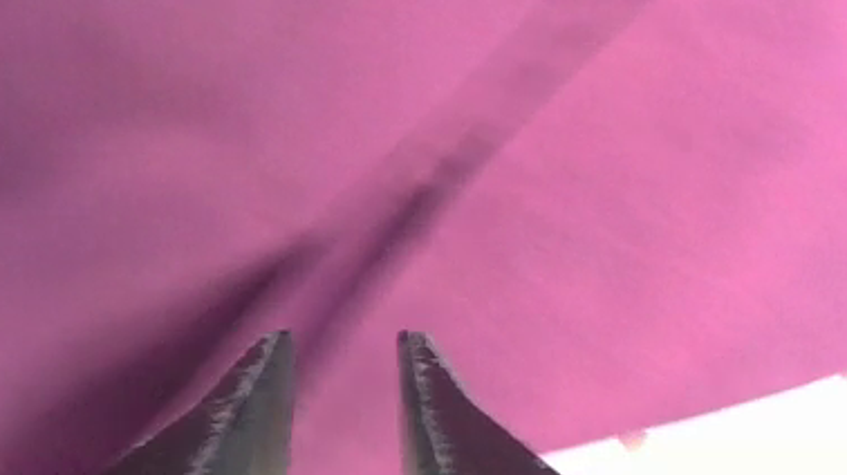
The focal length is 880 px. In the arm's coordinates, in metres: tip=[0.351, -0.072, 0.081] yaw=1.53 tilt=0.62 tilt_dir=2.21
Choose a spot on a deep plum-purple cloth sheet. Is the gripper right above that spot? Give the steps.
Deep plum-purple cloth sheet: at (608, 21)
Spot straight below the gripper: (215, 186)
Gap right in the image ~ 0.114 m
Gap up in the image ~ 0.024 m
Image right, in the arm's axes = (cos(yaw), sin(yaw)) = (cos(1.53), sin(1.53)) = (0.041, 0.999)
Image up, in the arm's axes = (-sin(yaw), cos(yaw)) = (-0.999, 0.041)
Move = gap right * image right + gap up * image up = 0.114 * (0.041, 0.999) + 0.024 * (-0.999, 0.041) = (-0.019, 0.115) m
New position = tip + move = (0.351, -0.072) + (-0.019, 0.115) = (0.332, 0.043) m
Distance to move = sqrt((-0.019)**2 + 0.115**2) = 0.117 m
Lined up (within 0.02 m)? 0.117 >= 0.02, so no
